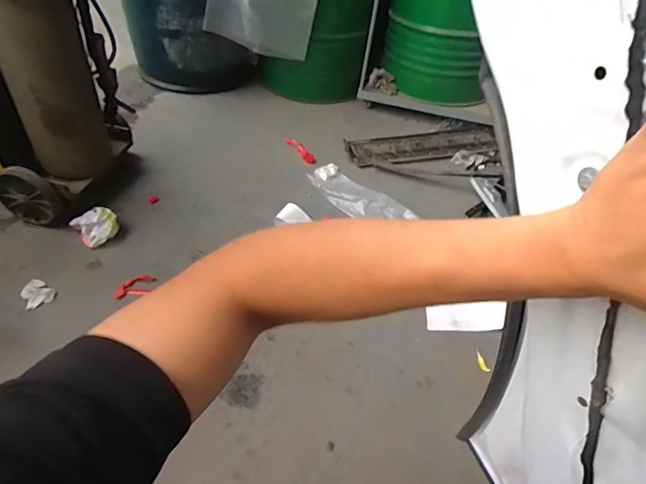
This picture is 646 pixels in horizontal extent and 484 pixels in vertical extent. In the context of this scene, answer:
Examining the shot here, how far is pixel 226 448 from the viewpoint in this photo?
93.1cm

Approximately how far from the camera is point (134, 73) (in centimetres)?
212.8

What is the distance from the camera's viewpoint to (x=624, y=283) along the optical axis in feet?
0.725

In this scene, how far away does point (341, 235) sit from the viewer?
299mm

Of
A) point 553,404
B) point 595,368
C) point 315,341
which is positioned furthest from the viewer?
point 315,341

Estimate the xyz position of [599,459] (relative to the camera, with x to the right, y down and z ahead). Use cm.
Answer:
(20.0, 15.7, 31.2)

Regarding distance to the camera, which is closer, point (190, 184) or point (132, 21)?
point (190, 184)

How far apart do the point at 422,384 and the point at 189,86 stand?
64.59 inches

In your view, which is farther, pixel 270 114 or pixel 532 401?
pixel 270 114

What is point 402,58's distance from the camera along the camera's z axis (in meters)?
2.223

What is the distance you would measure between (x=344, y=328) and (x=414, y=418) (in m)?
0.284

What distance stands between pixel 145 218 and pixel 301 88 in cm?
94.4

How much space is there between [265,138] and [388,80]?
679mm

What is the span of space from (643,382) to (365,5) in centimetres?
182.0

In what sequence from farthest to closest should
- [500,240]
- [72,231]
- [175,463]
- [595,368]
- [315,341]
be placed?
[72,231]
[315,341]
[175,463]
[595,368]
[500,240]

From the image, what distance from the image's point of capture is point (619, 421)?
0.292m

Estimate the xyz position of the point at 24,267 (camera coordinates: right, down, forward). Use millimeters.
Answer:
(-834, 72, 1202)

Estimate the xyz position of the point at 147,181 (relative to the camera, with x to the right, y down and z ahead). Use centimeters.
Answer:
(-61.7, -21.3, 151.2)

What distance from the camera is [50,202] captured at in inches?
49.72

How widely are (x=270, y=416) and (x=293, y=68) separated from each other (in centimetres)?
147.3

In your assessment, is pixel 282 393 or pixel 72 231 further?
pixel 72 231

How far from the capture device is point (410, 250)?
10.97 inches

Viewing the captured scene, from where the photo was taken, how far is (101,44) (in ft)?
4.184
